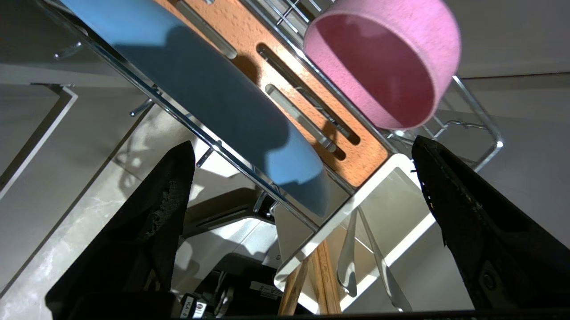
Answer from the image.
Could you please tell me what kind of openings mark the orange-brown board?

Long, rounded slots

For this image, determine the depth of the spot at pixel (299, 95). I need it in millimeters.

219

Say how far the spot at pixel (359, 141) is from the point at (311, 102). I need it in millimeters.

50

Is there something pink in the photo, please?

Yes, there is a pink cup or bowl in the rack.

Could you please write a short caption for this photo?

Gripper above a dish rack

